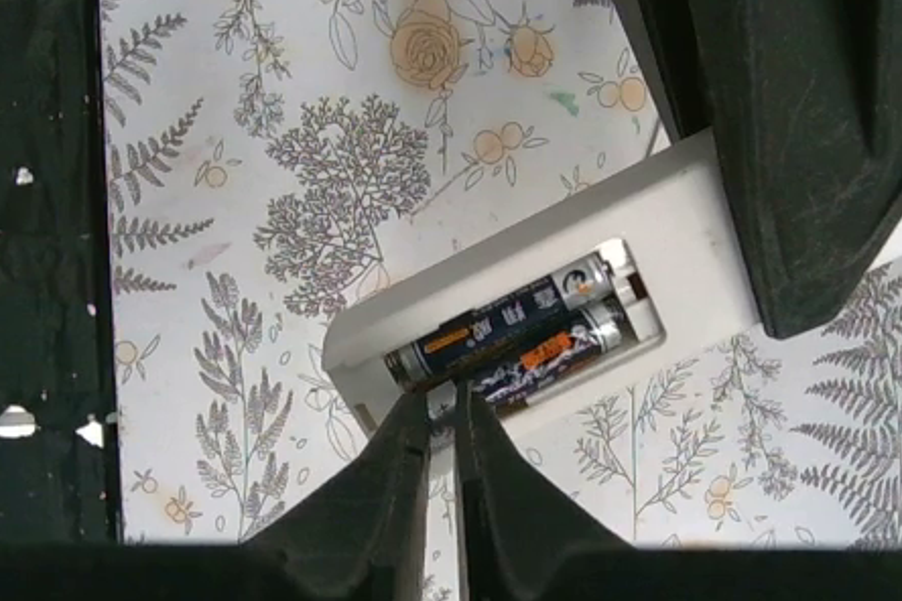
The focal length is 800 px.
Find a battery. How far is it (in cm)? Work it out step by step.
Pixel: (478, 336)
Endpoints: (396, 379), (608, 268)
Span in the image = √((608 - 396)² + (379 - 268)²) = 239 px
Actual span ≈ 4.5 cm
Depth = focal length × actual span / span in the image = 800 × 4.5 / 239 = 15.1 cm
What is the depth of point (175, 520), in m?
0.306
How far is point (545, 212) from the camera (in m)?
0.151
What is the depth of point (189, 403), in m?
0.300
